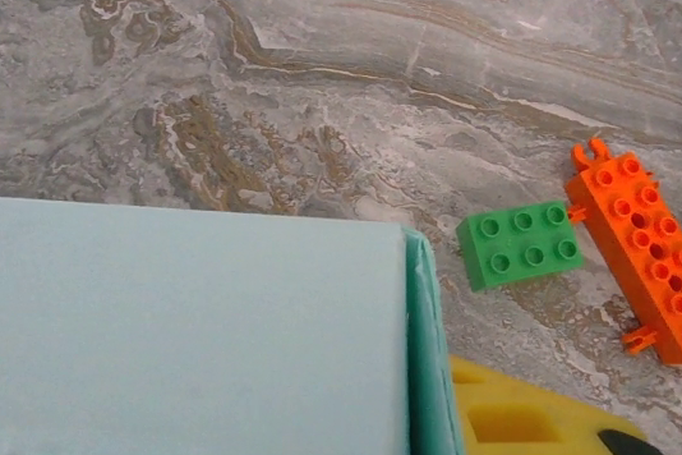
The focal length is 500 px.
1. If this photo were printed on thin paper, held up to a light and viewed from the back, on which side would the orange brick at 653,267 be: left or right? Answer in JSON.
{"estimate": "left"}
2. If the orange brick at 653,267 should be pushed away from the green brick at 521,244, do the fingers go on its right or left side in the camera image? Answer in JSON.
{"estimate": "left"}
